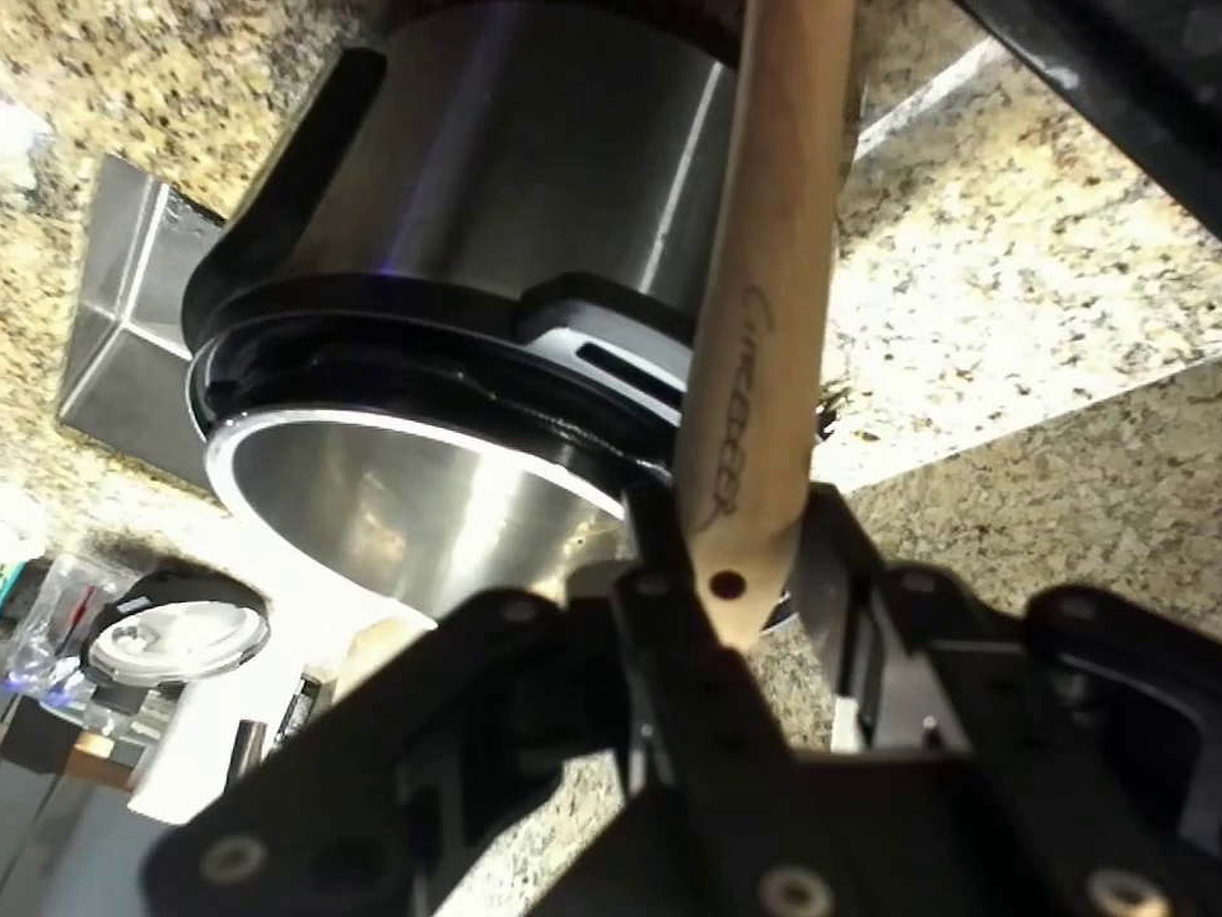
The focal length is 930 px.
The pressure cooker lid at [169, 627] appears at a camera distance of 123.3 cm.
